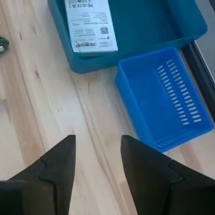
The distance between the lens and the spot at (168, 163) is 0.074 metres.
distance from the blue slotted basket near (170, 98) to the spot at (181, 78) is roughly 0.044 metres
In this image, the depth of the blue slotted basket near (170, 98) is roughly 0.380 metres.
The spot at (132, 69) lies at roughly 0.351 metres from the camera.
